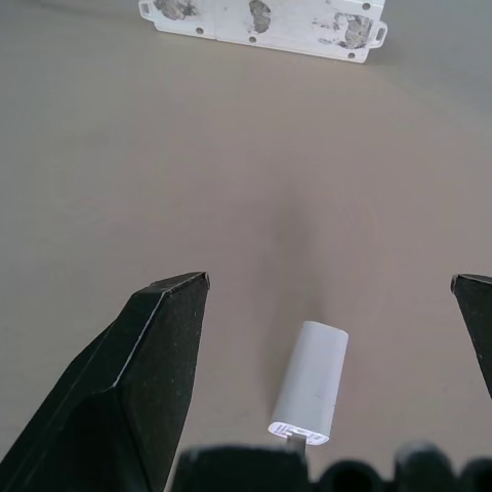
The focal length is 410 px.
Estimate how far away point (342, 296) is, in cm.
23.2
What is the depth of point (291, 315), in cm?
22.1
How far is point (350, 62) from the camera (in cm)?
35.4
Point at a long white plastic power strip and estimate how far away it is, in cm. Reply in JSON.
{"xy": [340, 30], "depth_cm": 32.9}
